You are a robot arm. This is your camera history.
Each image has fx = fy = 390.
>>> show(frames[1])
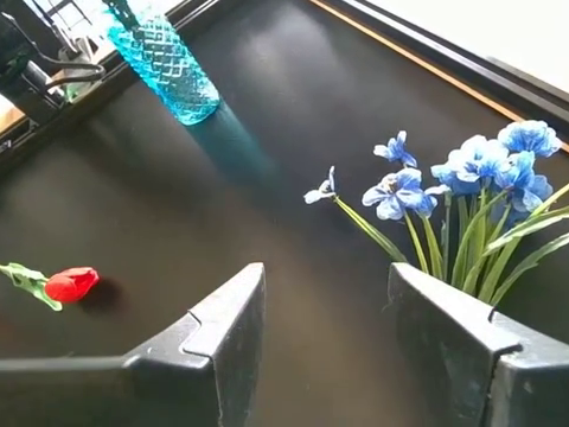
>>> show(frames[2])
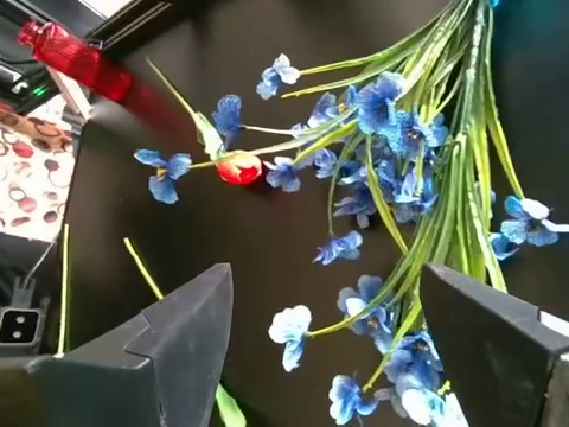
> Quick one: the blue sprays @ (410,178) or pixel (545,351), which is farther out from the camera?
The blue sprays @ (410,178).
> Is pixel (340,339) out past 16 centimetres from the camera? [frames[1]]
Yes.
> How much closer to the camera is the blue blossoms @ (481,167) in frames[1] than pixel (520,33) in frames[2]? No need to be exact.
5 centimetres.
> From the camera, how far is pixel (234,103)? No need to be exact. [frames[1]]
Roughly 42 centimetres.
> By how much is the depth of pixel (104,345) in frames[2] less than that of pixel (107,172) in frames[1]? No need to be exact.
38 centimetres.
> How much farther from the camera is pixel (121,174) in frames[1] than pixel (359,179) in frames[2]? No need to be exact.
14 centimetres.
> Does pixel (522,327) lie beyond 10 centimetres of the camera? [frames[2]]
No.
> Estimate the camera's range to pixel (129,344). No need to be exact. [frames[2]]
Roughly 6 centimetres.
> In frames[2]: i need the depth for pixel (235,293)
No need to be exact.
Roughly 35 centimetres.
